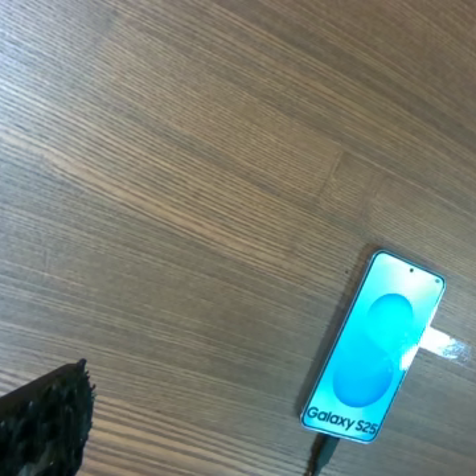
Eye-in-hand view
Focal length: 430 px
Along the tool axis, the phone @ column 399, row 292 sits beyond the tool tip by 20.7 cm.
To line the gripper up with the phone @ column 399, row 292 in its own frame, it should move 7.7 cm right and 11.0 cm down.
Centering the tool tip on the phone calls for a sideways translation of 7.7 cm right.
